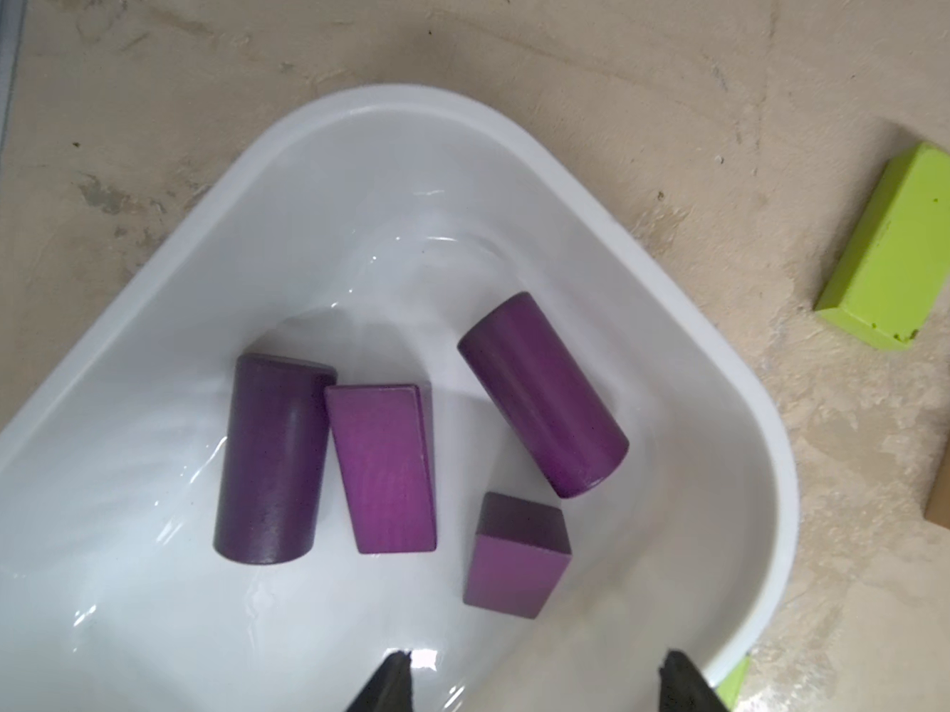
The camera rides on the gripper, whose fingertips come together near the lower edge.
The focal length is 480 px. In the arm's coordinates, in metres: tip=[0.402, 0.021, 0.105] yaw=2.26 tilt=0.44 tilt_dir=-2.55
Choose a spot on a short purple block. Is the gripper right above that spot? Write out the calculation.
Short purple block: pixel (518, 557)
Going straight down, the gripper lands at: (532, 569)
Gap right in the image ≈ -0.005 m
Gap up in the image ≈ 0.004 m
Image right, in the arm's axes = (cos(yaw), sin(yaw)) = (cos(2.26), sin(2.26)) = (-0.636, 0.772)
Image up, in the arm's axes = (-sin(yaw), cos(yaw)) = (-0.772, -0.636)
Move = gap right * image right + gap up * image up = -0.005 * (-0.636, 0.772) + 0.004 * (-0.772, -0.636) = (0.000, -0.006) m
Goal = tip + move = (0.402, 0.021) + (0.000, -0.006) = (0.402, 0.015) m
Length of the move = sqrt(0.000^2 + (-0.006)^2) = 0.006 m
Lined up (within 0.02 m)? 0.006 < 0.02, so yes
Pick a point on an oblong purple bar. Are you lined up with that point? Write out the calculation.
Oblong purple bar: pixel (383, 468)
Going straight down, the gripper lands at: (532, 569)
Gap right in the image ≈ -0.048 m
Gap up in the image ≈ 0.028 m
Image right, in the arm's axes = (cos(yaw), sin(yaw)) = (cos(2.26), sin(2.26)) = (-0.636, 0.772)
Image up, in the arm's axes = (-sin(yaw), cos(yaw)) = (-0.772, -0.636)
Move = gap right * image right + gap up * image up = -0.048 * (-0.636, 0.772) + 0.028 * (-0.772, -0.636) = (0.009, -0.055) m
Goal = tip + move = (0.402, 0.021) + (0.009, -0.055) = (0.411, -0.034) m
Length of the move = sqrt(0.009^2 + (-0.055)^2) = 0.056 m
Lined up (within 0.02 m)? 0.056 >= 0.02, so no
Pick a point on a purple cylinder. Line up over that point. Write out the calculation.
Purple cylinder: pixel (272, 460)
Going straight down, the gripper lands at: (532, 569)
Gap right in the image ≈ -0.078 m
Gap up in the image ≈ 0.032 m
Image right, in the arm's axes = (cos(yaw), sin(yaw)) = (cos(2.26), sin(2.26)) = (-0.636, 0.772)
Image up, in the arm's axes = (-sin(yaw), cos(yaw)) = (-0.772, -0.636)
Move = gap right * image right + gap up * image up = -0.078 * (-0.636, 0.772) + 0.032 * (-0.772, -0.636) = (0.025, -0.081) m
Goal = tip + move = (0.402, 0.021) + (0.025, -0.081) = (0.427, -0.060) m
Length of the move = sqrt(0.025^2 + (-0.081)^2) = 0.085 m
Lined up before moving (within 0.02 m)? 0.085 >= 0.02, so no
